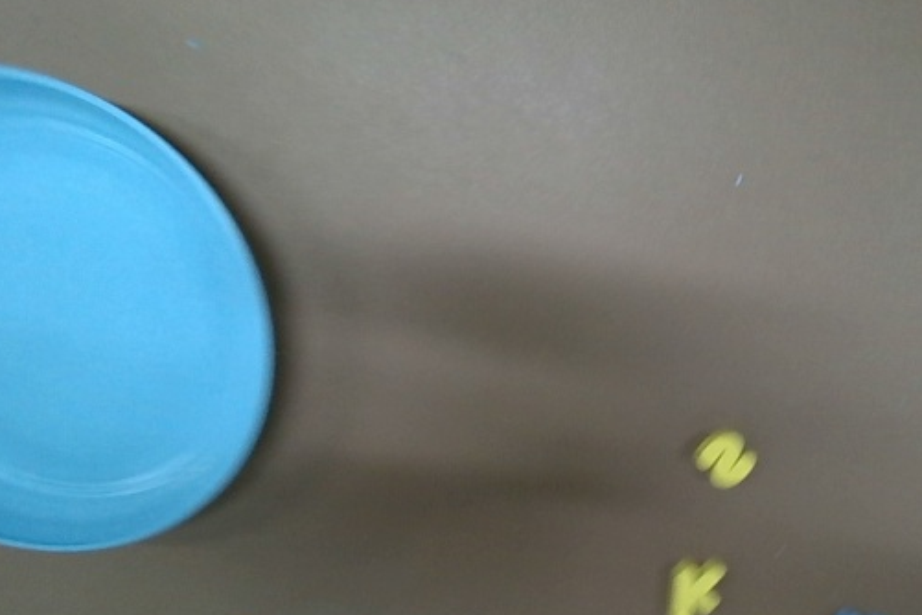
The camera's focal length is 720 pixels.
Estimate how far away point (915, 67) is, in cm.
29.6
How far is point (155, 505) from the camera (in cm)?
32.1
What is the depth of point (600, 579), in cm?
35.7
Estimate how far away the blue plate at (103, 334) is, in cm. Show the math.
Real size ≈ 19.3 cm
Edges: (101, 100), (101, 547)
Apparent size = 547 - 100 = 447 px
Depth = focal length · real size / apparent size = 720 · 19.3 / 447 = 31.1 cm
